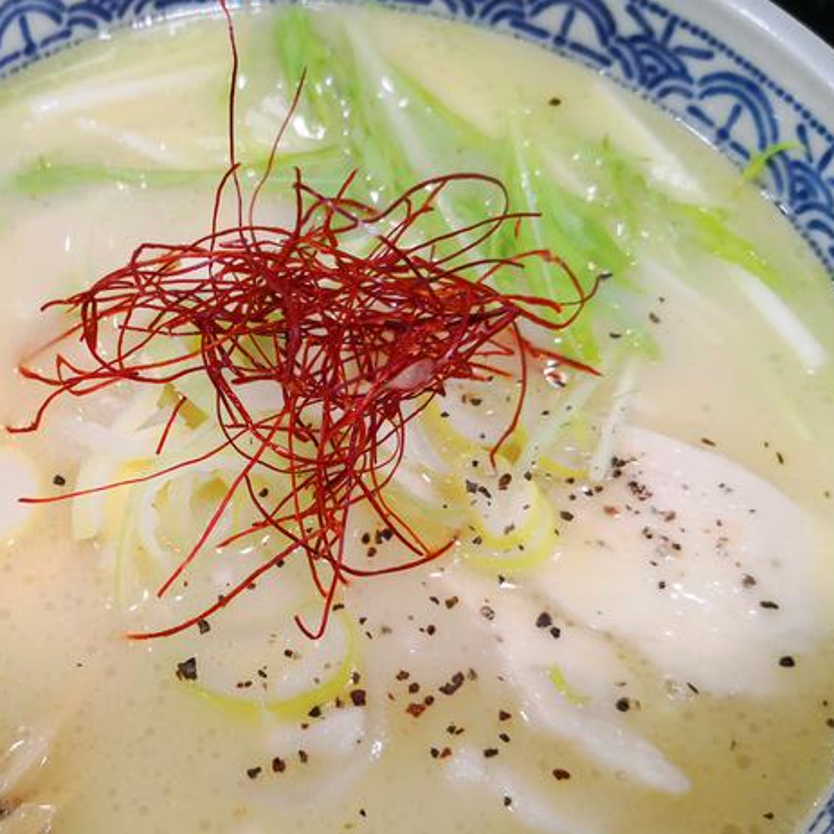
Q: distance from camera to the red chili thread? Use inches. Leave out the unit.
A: 11
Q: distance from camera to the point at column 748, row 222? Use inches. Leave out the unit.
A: 11
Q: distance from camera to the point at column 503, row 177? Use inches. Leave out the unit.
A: 11
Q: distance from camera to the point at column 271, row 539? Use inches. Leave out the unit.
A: 10
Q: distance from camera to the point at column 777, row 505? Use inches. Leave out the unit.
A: 10
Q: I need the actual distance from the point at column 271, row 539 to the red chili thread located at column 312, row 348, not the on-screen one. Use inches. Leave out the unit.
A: 1
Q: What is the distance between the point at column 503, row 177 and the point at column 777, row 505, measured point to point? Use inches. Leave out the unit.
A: 3
